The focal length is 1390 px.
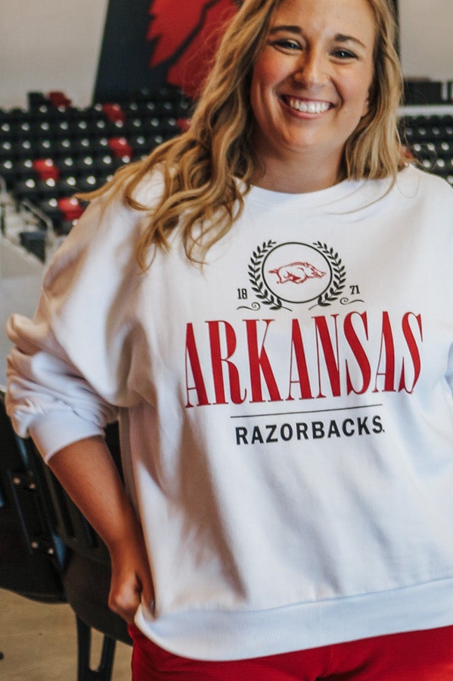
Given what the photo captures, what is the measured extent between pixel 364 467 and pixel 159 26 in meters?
18.7

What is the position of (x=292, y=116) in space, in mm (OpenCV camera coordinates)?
(75, -249, 1597)

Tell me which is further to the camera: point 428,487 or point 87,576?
point 87,576

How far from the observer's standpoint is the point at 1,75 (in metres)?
18.3

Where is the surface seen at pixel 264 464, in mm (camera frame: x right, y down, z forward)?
(41, 135, 1515)

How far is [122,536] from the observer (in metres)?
1.64

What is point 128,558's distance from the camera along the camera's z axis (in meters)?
1.62

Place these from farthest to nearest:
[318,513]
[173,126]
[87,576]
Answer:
[173,126] → [87,576] → [318,513]

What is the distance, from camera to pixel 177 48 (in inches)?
780

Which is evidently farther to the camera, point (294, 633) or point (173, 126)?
point (173, 126)

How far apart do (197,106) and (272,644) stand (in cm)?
64

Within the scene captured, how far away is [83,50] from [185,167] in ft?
58.5

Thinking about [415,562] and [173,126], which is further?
[173,126]

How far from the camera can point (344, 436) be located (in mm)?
1522

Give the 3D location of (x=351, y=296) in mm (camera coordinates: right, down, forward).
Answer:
(139, -48, 1557)

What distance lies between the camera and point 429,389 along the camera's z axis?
1575mm

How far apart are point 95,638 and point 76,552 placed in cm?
101

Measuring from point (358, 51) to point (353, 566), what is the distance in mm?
588

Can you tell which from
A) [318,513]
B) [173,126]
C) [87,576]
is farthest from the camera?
[173,126]

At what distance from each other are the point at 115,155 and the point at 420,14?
298 inches

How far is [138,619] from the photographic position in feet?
5.20

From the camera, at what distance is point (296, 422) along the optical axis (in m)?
1.51

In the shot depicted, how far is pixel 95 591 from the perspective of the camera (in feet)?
9.38
